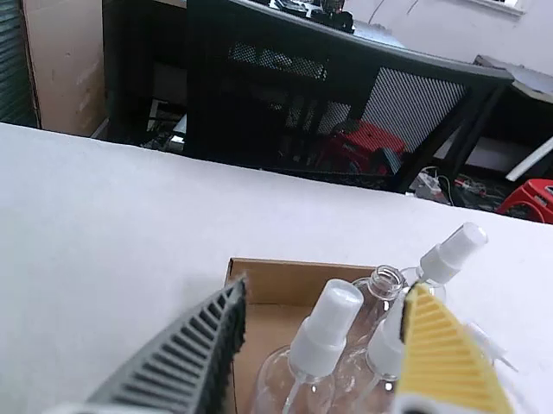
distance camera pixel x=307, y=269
340 millimetres

